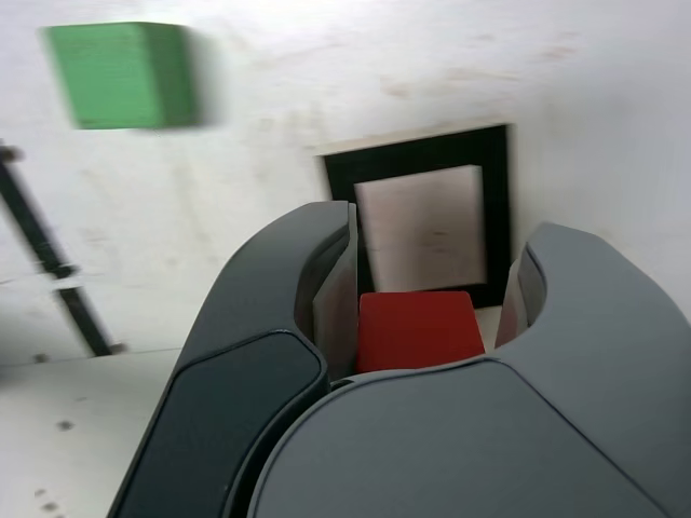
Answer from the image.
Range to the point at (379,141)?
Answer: 8.4 in.
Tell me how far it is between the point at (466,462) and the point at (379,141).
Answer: 7.1 in.
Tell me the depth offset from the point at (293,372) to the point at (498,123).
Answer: 5.3 in.
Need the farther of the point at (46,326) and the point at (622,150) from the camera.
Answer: The point at (46,326).
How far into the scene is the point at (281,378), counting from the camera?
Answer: 2.7 in.
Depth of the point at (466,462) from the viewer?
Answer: 2.1 in.
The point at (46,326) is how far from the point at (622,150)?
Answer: 14.3 in.
